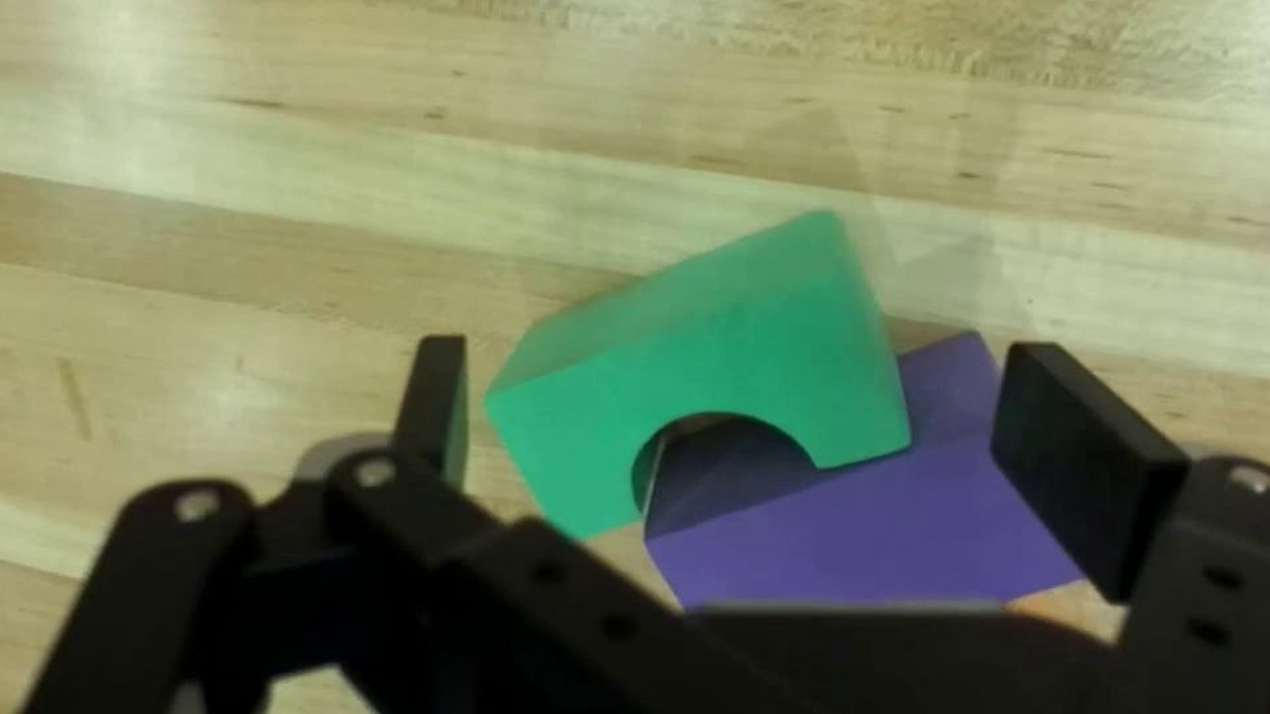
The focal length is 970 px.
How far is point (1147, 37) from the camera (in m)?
0.177
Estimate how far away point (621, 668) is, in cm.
7.8
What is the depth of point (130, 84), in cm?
23.1
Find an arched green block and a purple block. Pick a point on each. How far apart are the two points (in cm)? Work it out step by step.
Arched green block: at (742, 334), depth ≈ 17.7 cm
Purple block: at (906, 526), depth ≈ 18.0 cm
Offset in the image plane ≈ 4.7 cm
Depth offset = 18.0 − 17.7 = 0.3 cm
Straight-line distance = √(offset in the image plane² + depth offset²) = √(4.7² + 0.3²) = 4.7 cm
